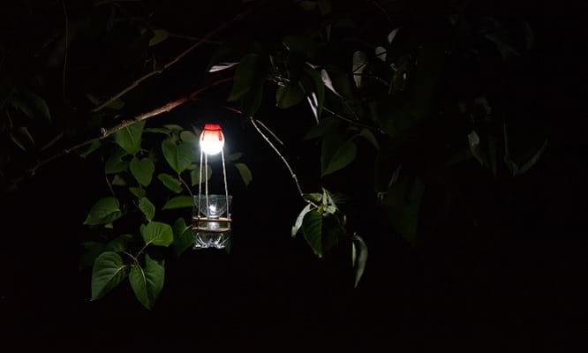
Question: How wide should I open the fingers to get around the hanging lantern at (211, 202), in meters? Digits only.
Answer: 0.08

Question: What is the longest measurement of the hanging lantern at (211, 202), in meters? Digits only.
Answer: 0.25

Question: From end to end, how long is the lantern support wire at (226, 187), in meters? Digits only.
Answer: 0.16

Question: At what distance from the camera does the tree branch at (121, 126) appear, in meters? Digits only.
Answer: 1.63

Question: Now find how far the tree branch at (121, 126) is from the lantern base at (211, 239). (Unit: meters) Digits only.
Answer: 0.38

